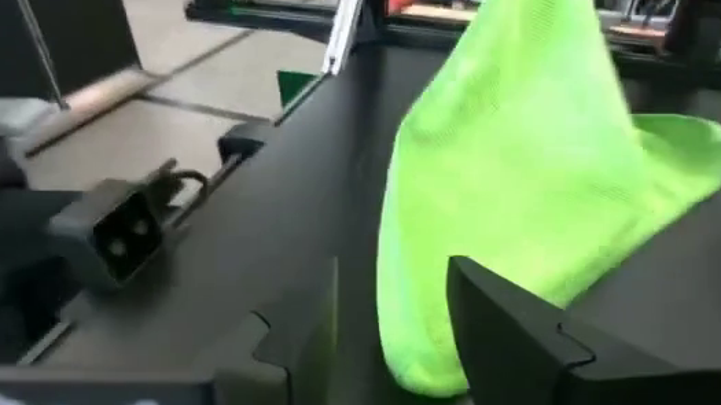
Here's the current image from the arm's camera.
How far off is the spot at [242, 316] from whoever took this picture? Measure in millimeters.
roughly 234 millimeters
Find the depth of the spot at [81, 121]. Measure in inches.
roughly 81.5 inches
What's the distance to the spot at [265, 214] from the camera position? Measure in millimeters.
roughly 297 millimeters
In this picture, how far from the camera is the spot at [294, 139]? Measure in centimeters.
roughly 37.0 centimeters
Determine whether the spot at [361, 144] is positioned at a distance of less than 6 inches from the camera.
no
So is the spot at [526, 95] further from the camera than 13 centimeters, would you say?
yes
